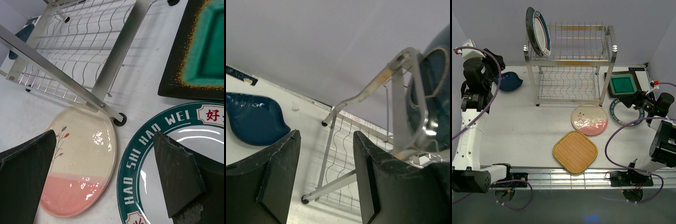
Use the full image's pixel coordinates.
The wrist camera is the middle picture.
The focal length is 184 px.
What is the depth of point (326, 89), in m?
0.672
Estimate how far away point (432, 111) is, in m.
0.222
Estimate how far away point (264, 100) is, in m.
0.560
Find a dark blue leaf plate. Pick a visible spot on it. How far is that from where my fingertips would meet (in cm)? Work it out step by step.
Where the fingertips would meet: pixel (325, 134), depth ≈ 14.9 cm
Dark blue leaf plate: pixel (255, 117), depth ≈ 52.5 cm
Forward = object depth - fingertip depth = 52.5 - 14.9 = 37.6 cm
Right of the fingertips ≈ -21.7 cm
Down from the fingertips ≈ -0.6 cm
Total distance = √(forward² + right² + down²) = √(37.6² + (-21.7)² + (-0.6)²) = 43.4 cm
